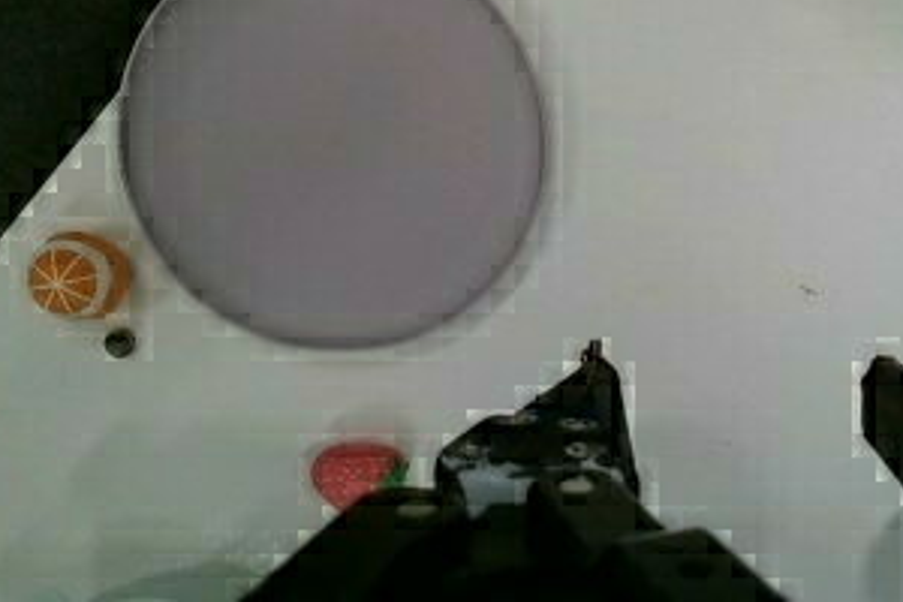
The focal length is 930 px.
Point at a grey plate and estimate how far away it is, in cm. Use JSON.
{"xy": [332, 136], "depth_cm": 48.1}
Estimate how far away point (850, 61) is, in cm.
52.0
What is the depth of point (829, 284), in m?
0.517
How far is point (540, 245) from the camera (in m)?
0.510
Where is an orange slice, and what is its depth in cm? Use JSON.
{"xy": [79, 275], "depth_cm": 48.4}
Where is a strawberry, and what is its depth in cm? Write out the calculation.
Pixel: (356, 471)
Edges: (315, 485), (401, 449)
Apparent span = sqrt((401 - 315)^2 + (485 - 449)^2) = 93 px
Real span: about 4.8 cm
Depth = focal length * real span / apparent span = 930 * 4.8 / 93 = 48.0 cm
